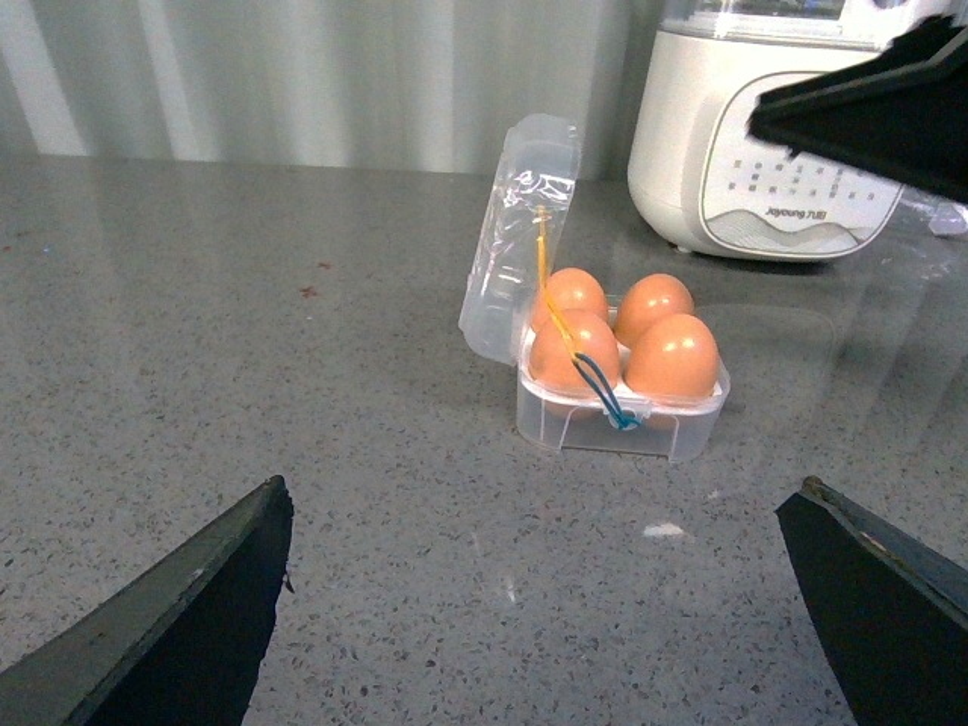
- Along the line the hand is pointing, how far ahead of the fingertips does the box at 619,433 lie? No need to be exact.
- Approx. 6 inches
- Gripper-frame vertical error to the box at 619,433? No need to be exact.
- Down: 4 inches
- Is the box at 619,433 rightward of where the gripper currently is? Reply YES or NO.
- YES
